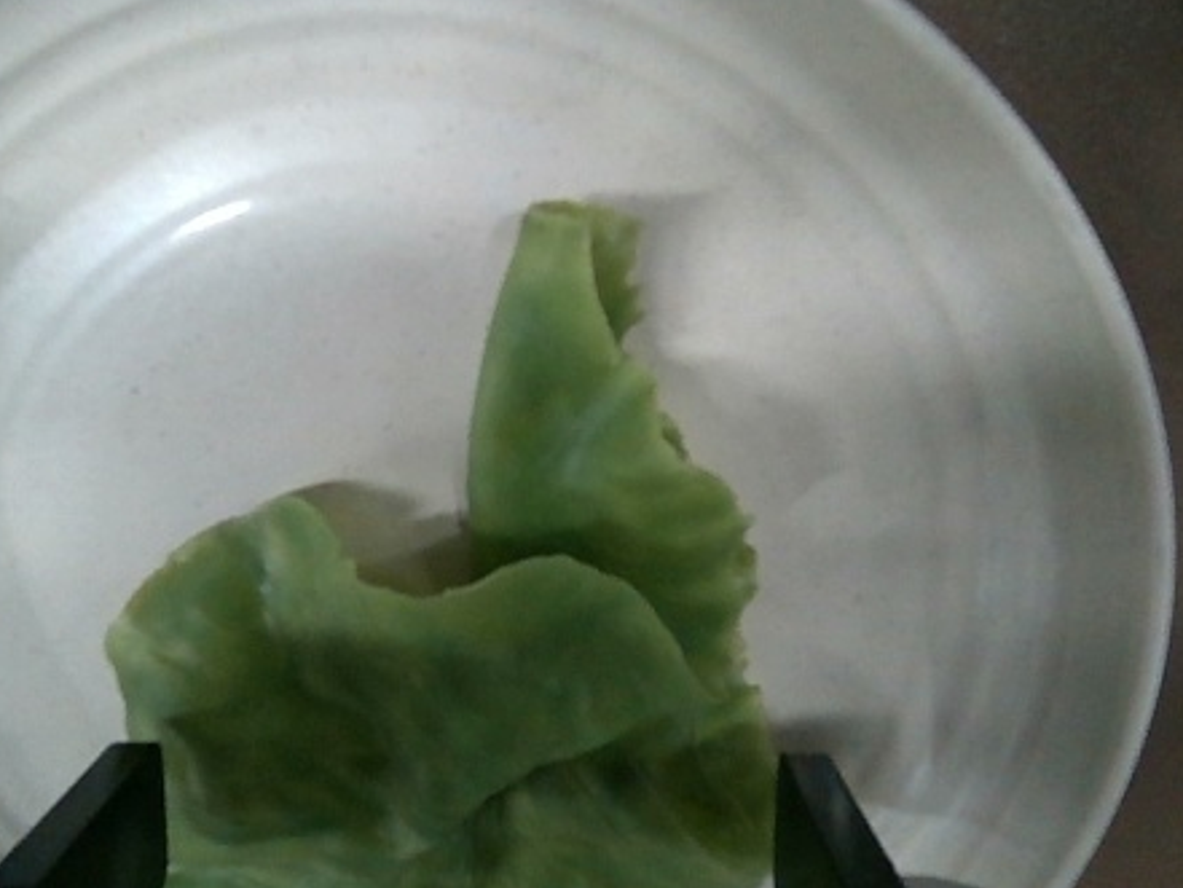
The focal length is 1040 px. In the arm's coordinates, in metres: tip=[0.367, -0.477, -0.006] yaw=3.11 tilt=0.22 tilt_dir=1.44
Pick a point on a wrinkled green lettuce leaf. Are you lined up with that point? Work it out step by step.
Wrinkled green lettuce leaf: at (470, 811)
Where the gripper would land: (471, 801)
Offset right in the image ≈ 0.002 m
Offset up in the image ≈ 0.010 m
Image right, in the arm's axes = (cos(yaw), sin(yaw)) = (cos(3.11), sin(3.11)) = (-1.000, 0.032)
Image up, in the arm's axes = (-sin(yaw), cos(yaw)) = (-0.032, -1.000)
Move = offset right × image right + offset up × image up = 0.002 × (-1.000, 0.032) + 0.010 × (-0.032, -1.000) = (-0.002, -0.010) m
Target = tip + move = (0.367, -0.477) + (-0.002, -0.010) = (0.365, -0.487) m
Distance to move = √((-0.002)² + (-0.010)²) = 0.010 m
Lined up (within 0.02 m)? 0.010 < 0.02, so yes
